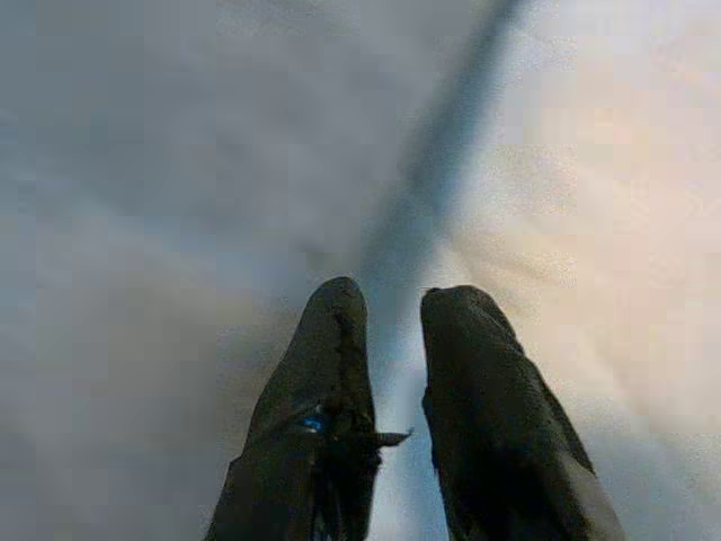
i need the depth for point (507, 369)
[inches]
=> 3 in
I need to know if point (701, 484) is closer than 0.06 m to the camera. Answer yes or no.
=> No
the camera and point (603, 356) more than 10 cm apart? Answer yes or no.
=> Yes
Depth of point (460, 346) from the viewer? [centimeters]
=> 7 cm
